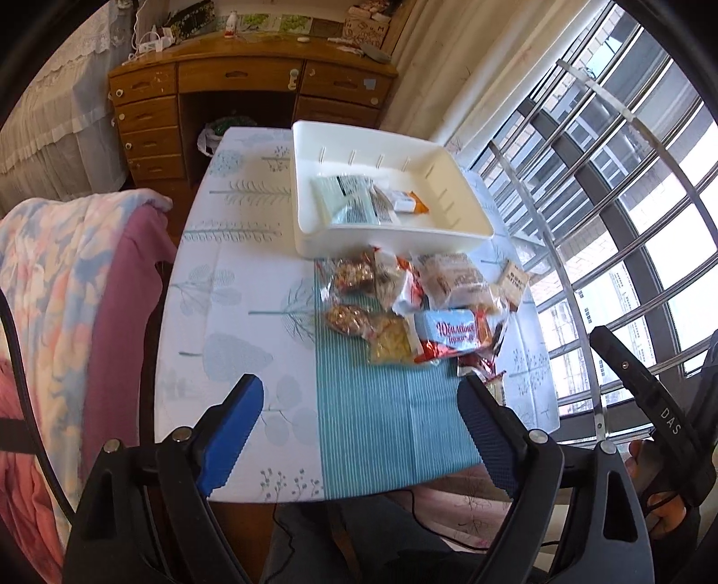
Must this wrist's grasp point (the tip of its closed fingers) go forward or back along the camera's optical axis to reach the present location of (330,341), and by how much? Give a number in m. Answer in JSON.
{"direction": "forward", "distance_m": 0.219}

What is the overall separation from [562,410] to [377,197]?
24.62 inches

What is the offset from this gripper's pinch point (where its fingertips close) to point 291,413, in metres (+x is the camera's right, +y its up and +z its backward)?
(-0.077, -0.091, -0.167)

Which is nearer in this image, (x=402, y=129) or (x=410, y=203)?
(x=410, y=203)

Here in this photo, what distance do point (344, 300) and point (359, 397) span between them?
12.7 cm

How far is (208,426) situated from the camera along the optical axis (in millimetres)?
74

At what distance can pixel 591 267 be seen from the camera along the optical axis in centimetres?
43.3

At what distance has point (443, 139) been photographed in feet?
1.864

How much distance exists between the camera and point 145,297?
21.77 inches

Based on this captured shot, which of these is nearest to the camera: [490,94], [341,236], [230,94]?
[341,236]

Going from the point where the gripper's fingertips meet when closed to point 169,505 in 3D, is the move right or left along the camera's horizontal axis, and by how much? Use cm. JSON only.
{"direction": "left", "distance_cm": 4.5}

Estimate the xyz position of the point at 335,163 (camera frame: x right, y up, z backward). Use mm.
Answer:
(-42, 277, -492)

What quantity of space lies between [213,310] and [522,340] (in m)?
0.516

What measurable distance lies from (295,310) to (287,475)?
0.207 m

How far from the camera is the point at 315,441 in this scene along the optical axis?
29.1cm

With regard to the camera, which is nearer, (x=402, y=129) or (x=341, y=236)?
(x=341, y=236)

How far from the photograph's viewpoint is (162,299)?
0.648 m

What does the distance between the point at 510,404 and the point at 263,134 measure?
70.5 centimetres

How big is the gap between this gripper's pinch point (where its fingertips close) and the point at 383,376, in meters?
0.229

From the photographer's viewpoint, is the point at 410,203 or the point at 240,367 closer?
the point at 240,367

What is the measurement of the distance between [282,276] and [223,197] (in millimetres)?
182

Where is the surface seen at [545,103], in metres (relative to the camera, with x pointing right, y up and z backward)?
(0.528, 0.562, -0.478)

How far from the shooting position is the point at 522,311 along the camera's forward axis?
0.485m

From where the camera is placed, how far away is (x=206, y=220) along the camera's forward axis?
1.204 ft

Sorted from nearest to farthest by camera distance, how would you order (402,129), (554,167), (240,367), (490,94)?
(240,367)
(490,94)
(554,167)
(402,129)

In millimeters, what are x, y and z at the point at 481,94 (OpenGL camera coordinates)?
(274, 463, -431)

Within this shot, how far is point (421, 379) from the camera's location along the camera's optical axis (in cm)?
36.4
